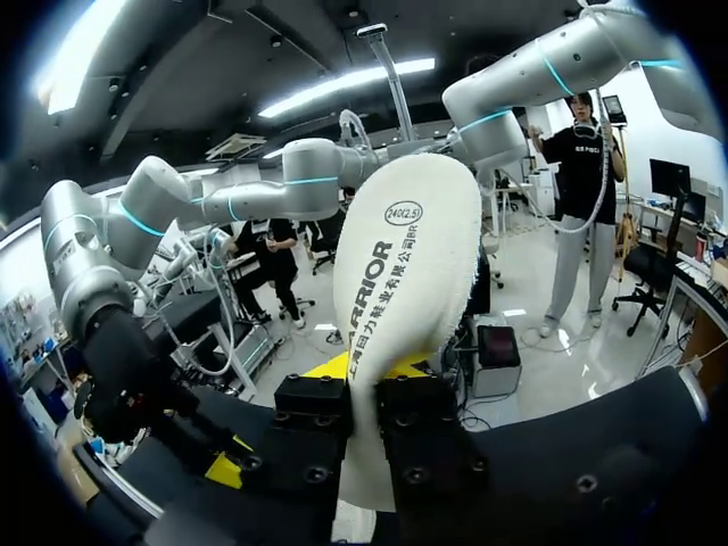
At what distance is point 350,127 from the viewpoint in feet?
2.676

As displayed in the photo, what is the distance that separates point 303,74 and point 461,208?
14.300 feet

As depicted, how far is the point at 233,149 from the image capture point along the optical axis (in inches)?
155.94

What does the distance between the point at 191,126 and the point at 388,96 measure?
384.5 cm

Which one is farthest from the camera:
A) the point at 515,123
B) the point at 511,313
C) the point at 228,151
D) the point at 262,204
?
the point at 228,151

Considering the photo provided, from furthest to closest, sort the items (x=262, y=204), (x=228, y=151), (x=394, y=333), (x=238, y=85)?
(x=228, y=151), (x=238, y=85), (x=262, y=204), (x=394, y=333)

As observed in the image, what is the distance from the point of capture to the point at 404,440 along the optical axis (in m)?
0.056

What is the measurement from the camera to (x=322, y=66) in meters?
2.784

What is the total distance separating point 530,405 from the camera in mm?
868

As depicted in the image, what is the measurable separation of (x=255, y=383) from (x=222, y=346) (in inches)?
19.08

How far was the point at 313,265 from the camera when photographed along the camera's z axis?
4083mm

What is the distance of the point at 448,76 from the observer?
3112 millimetres

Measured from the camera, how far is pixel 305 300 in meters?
2.757

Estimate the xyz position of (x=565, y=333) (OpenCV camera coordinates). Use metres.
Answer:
(1.416, 0.469, 1.222)

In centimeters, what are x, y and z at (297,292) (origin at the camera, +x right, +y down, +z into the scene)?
(-91.1, 33.1, 308.2)

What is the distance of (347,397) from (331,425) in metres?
0.017

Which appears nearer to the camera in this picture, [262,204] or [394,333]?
[394,333]

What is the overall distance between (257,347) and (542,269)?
290.4 centimetres

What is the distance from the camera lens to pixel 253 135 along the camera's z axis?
404.6 centimetres

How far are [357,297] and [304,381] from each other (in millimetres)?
41

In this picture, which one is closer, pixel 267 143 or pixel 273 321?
pixel 273 321

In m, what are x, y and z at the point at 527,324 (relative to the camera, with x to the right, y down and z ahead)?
(1.214, 0.430, 1.487)

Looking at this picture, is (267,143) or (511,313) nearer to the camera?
(511,313)
